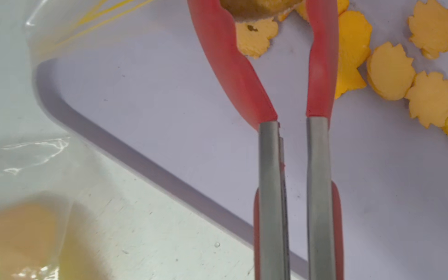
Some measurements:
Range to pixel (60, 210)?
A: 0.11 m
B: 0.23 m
B
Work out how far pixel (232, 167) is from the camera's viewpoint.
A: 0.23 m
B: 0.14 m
A
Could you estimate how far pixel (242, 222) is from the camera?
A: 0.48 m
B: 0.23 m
B
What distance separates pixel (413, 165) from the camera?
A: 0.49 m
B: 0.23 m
B
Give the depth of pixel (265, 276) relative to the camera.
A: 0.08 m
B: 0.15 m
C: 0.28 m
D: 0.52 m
A
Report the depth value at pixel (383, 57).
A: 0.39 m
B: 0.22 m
B
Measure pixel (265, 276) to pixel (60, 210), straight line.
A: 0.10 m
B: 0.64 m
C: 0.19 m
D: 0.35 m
C
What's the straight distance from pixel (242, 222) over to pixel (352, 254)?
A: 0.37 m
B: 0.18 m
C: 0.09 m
C
